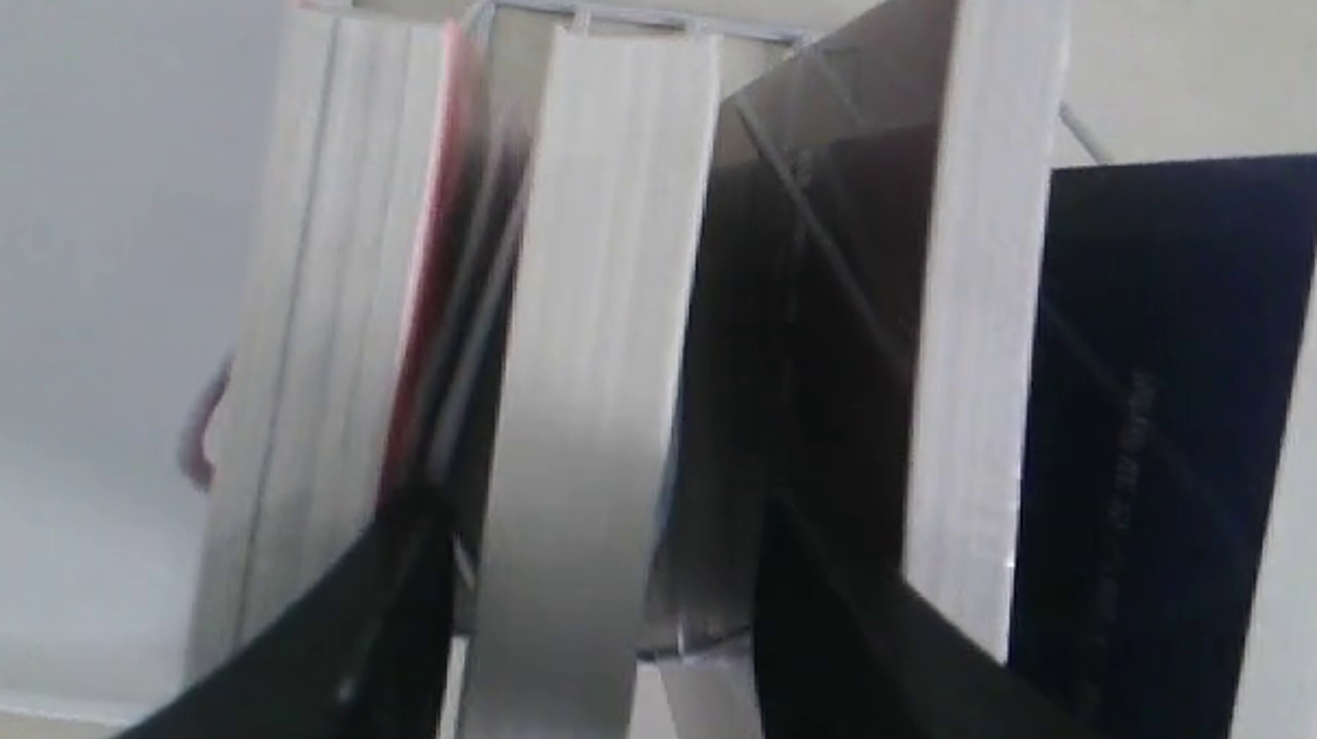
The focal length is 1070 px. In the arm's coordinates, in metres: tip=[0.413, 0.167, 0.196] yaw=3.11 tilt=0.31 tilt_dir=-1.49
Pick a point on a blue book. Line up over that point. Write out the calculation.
Blue book: pixel (1178, 262)
Where the gripper would land: (610, 562)
Gap right in the picture: about 0.068 m
Gap up in the picture: about 0.034 m
Picture right, in the arm's axes = (cos(yaw), sin(yaw)) = (cos(3.11), sin(3.11)) = (-1.000, 0.032)
Picture up, in the arm's axes = (-sin(yaw), cos(yaw)) = (-0.032, -1.000)
Move = gap right * picture right + gap up * picture up = 0.068 * (-1.000, 0.032) + 0.034 * (-0.032, -1.000) = (-0.069, -0.032) m
New position = tip + move = (0.413, 0.167) + (-0.069, -0.032) = (0.344, 0.135) m
Distance to move = sqrt((-0.069)^2 + (-0.032)^2) = 0.076 m
Lined up already (within 0.02 m)? 0.076 >= 0.02, so no
